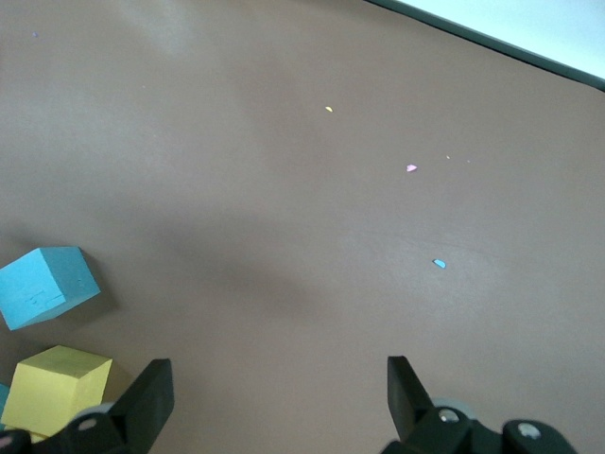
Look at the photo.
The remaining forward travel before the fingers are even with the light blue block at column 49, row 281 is nineteen centimetres.
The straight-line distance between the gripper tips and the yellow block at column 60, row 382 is thirty centimetres.
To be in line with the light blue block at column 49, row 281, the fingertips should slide twenty-three centimetres left.
